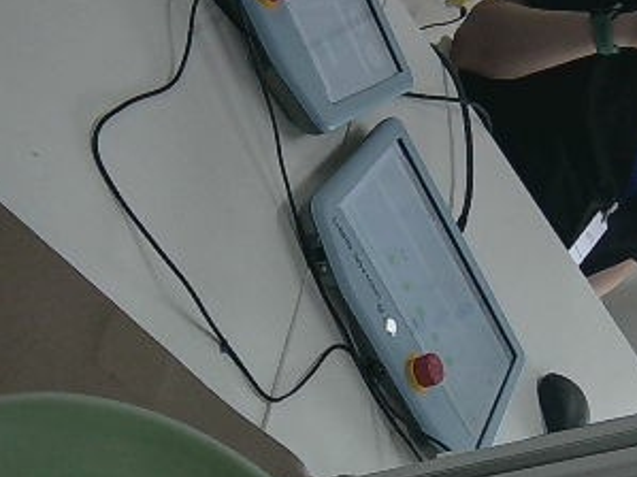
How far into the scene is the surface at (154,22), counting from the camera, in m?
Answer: 0.767 m
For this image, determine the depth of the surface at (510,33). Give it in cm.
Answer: 149.2 cm
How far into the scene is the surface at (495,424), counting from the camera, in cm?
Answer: 94.9 cm
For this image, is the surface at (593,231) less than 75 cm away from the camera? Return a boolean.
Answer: False
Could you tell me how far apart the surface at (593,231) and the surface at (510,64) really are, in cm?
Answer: 30.3 cm
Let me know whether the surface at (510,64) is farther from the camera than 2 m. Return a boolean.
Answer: False
